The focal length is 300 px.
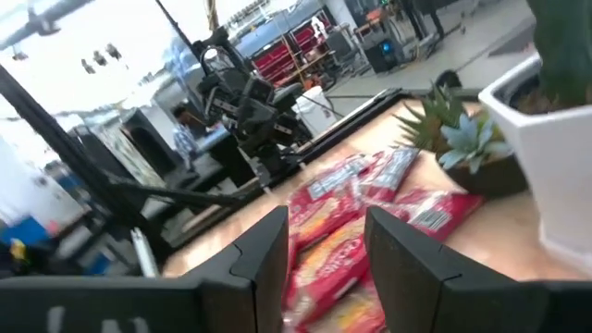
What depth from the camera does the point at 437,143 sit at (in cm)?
32.3

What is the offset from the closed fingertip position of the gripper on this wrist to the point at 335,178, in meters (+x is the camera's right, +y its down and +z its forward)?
(0.057, 0.001, 0.422)

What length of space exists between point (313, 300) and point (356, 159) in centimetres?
30.9

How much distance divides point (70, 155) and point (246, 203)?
14.92 inches

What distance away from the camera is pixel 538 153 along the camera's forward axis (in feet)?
0.59

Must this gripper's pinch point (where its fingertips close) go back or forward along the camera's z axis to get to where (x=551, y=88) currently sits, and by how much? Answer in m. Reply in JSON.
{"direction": "forward", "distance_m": 0.101}

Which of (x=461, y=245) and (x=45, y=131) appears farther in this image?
(x=45, y=131)

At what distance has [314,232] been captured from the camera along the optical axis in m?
0.42

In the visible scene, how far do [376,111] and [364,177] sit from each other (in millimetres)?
347

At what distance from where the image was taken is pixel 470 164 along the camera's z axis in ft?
0.96

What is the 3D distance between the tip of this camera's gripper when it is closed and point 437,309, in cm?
5.3

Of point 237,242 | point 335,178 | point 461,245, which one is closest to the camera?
point 237,242

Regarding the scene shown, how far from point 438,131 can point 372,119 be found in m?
0.45

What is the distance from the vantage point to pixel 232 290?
47mm

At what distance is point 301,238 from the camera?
0.42m

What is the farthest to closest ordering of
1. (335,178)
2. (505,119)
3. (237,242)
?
1. (335,178)
2. (505,119)
3. (237,242)

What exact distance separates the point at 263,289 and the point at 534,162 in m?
0.20

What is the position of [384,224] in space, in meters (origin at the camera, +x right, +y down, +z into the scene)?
(0.025, 0.016, 0.087)

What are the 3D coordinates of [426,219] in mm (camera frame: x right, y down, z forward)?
(135, 54, 311)

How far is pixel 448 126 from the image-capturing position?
1.059 ft

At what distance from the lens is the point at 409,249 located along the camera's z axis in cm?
7.2

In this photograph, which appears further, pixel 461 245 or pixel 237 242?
pixel 461 245

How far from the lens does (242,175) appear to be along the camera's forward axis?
1.17 metres

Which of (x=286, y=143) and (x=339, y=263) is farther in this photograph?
(x=286, y=143)

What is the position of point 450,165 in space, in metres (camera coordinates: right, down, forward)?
(0.152, -0.003, 0.295)

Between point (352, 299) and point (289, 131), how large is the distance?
41.1cm

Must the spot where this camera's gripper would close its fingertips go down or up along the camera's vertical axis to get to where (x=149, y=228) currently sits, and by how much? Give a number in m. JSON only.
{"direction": "down", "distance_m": 0.125}
